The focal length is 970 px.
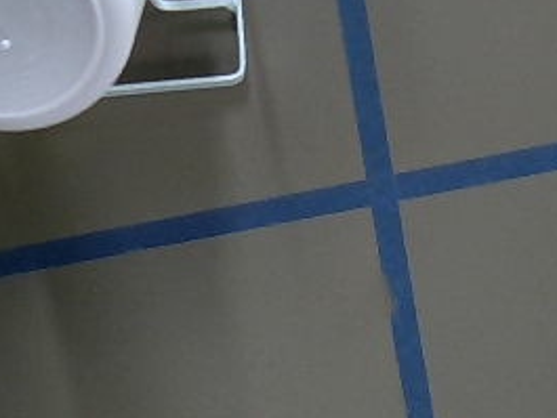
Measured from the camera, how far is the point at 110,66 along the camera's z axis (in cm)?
20.8

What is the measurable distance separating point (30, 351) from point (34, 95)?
167 mm

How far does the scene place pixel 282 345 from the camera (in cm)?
35.5

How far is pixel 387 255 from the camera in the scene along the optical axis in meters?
0.356

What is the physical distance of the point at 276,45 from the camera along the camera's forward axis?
1.160 feet

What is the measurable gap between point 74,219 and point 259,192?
0.223ft

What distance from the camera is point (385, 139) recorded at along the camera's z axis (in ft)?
1.167

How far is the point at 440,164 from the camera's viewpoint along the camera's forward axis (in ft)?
1.170

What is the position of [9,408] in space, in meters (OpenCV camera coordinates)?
(-0.100, 0.074, 0.351)

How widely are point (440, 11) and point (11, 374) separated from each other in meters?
0.203

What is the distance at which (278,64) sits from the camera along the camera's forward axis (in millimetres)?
354

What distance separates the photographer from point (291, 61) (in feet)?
1.161

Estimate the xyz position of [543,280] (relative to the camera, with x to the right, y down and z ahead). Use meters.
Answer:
(0.096, 0.026, 0.358)

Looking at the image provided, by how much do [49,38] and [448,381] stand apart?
0.214 meters

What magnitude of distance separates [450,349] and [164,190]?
0.120 m

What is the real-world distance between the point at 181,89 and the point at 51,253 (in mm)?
76

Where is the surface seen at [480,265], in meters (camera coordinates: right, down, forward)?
(0.073, 0.021, 0.357)

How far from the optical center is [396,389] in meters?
0.356
